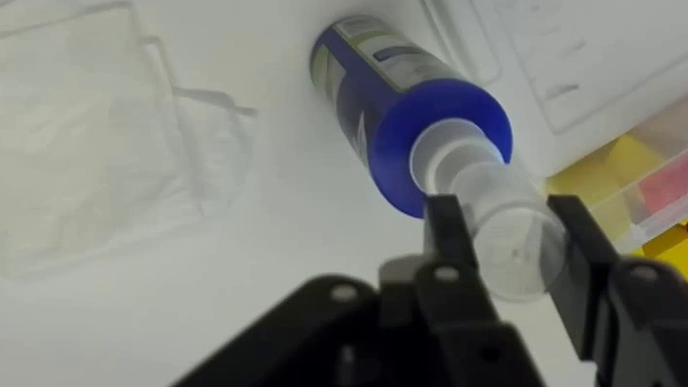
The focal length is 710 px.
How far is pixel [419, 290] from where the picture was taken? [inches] 4.9 inches
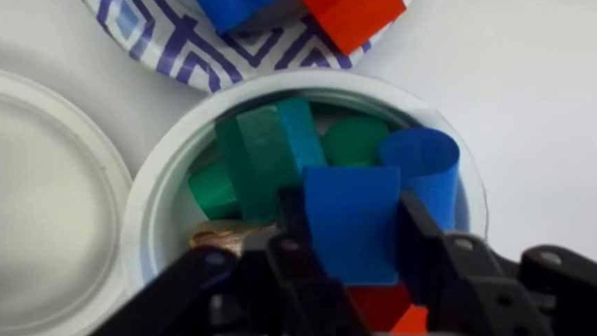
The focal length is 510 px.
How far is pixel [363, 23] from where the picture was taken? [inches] 7.8 inches
